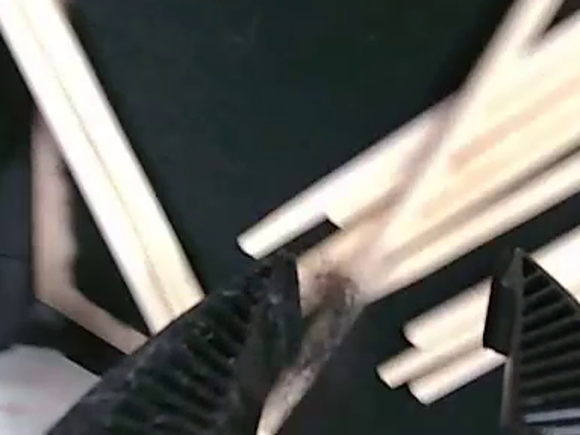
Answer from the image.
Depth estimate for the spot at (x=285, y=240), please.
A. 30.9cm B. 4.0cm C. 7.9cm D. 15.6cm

D

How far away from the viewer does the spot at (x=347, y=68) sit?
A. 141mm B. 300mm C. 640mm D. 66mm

A

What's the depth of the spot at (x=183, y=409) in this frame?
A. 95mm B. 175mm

A

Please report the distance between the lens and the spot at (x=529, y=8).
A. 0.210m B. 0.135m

B

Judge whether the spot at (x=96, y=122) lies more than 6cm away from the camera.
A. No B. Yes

B

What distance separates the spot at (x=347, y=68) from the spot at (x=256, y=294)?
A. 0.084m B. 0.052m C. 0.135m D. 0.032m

B

